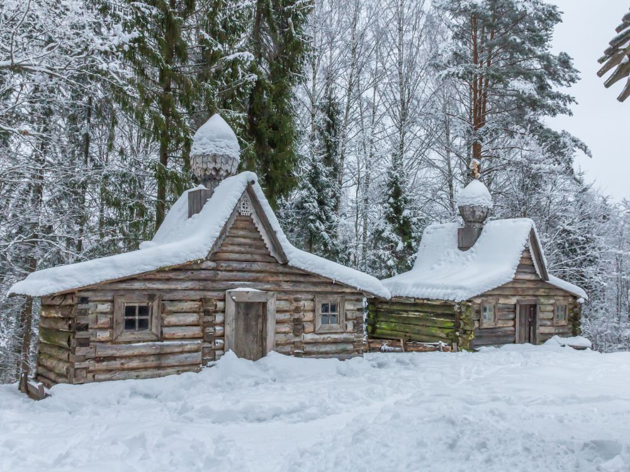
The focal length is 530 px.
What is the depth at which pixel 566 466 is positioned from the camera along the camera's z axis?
5.84 meters

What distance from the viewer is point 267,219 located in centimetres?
1299

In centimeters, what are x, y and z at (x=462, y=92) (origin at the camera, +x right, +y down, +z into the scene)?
(710, -692, 2537)

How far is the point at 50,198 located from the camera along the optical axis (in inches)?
720

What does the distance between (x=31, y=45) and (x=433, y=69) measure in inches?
720

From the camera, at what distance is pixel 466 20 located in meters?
23.9

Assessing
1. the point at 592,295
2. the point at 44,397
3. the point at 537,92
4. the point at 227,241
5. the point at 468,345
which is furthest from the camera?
the point at 592,295

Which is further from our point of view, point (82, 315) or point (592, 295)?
point (592, 295)

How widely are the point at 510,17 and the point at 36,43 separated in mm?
17795

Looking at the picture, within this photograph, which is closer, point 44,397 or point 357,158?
point 44,397

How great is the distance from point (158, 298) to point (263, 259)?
9.00 ft

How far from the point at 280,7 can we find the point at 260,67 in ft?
8.70

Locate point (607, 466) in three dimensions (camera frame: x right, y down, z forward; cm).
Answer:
(321, 253, 578)

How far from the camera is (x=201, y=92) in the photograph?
59.0 feet

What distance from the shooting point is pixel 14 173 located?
46.8 feet

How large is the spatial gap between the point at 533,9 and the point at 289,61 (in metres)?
9.95

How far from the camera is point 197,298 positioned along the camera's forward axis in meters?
12.1

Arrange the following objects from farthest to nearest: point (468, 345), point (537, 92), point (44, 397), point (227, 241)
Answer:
point (537, 92) → point (468, 345) → point (227, 241) → point (44, 397)

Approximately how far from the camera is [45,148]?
1518 centimetres

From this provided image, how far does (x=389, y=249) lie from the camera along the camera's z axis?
24.1m

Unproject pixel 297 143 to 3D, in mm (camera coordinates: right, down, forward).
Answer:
(-722, -3800, 21774)

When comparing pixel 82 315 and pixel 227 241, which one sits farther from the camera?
pixel 227 241

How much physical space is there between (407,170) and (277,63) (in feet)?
27.9
